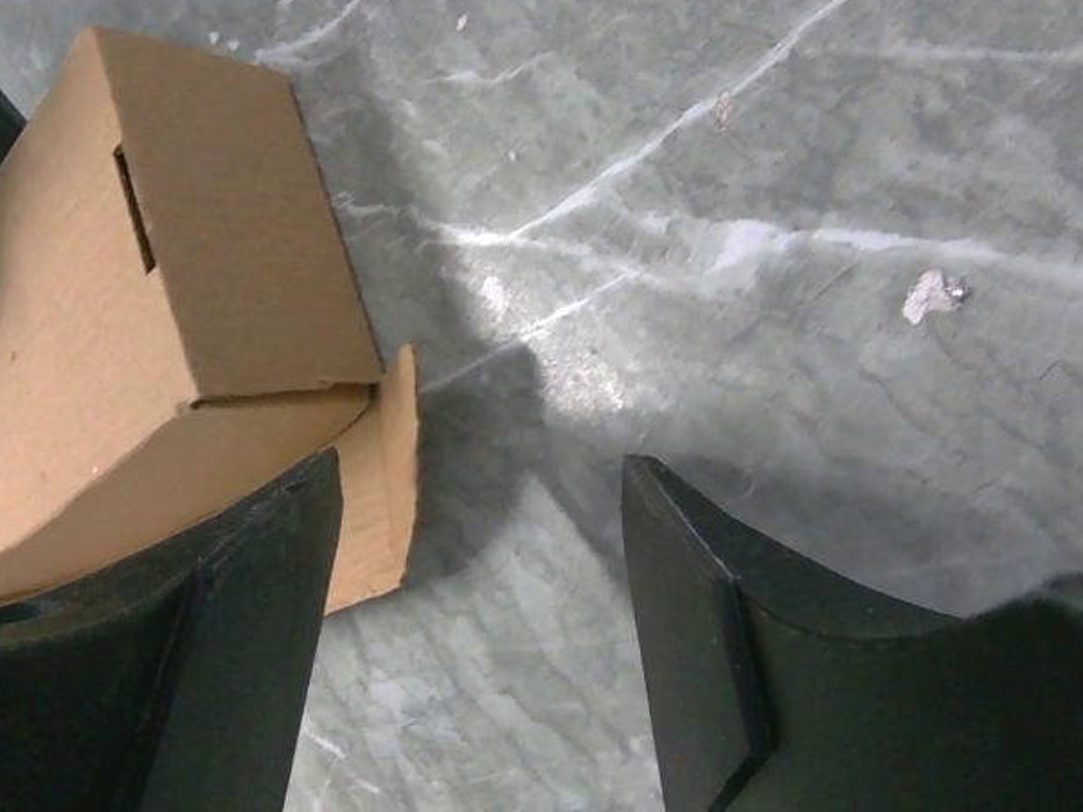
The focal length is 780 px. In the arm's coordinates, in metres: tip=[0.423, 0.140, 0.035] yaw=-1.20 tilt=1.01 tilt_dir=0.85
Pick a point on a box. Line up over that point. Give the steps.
Box: at (141, 360)
Where the gripper would land: (549, 461)
Offset right in the image ≈ -0.069 m
Offset up in the image ≈ 0.022 m
Image right, in the arm's axes = (cos(yaw), sin(yaw)) = (cos(-1.20), sin(-1.20)) = (0.362, -0.932)
Image up, in the arm's axes = (-sin(yaw), cos(yaw)) = (0.932, 0.362)
Move = offset right × image right + offset up × image up = -0.069 × (0.362, -0.932) + 0.022 × (0.932, 0.362) = (-0.004, 0.072) m
New position = tip + move = (0.423, 0.140) + (-0.004, 0.072) = (0.419, 0.212) m
Distance to move = √((-0.004)² + 0.072²) = 0.072 m
Lined up before moving (within 0.02 m)? 0.072 ≥ 0.02, so no
